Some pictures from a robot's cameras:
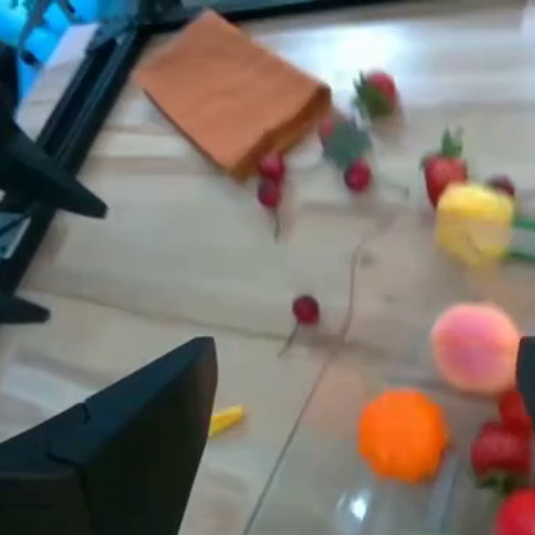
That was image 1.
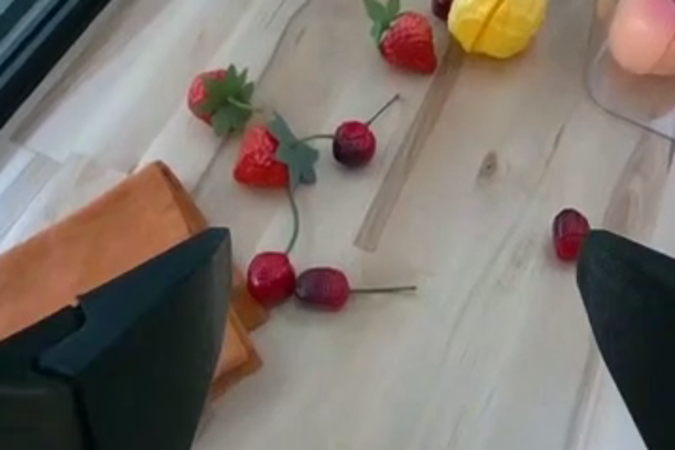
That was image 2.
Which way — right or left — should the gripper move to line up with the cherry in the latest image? right
